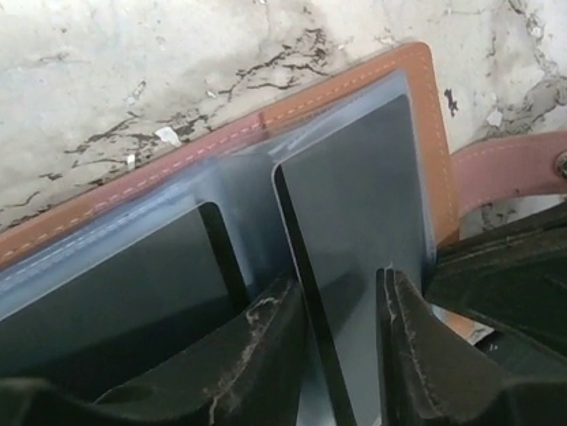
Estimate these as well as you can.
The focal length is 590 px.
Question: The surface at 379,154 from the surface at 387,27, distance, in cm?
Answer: Roughly 3.6 cm.

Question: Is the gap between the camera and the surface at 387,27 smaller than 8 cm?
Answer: No.

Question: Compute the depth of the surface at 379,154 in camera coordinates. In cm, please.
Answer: Roughly 15.3 cm.

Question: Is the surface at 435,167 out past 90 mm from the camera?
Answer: Yes.

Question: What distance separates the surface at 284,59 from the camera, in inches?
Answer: Roughly 5.5 in.

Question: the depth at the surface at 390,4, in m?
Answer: Roughly 0.157 m.

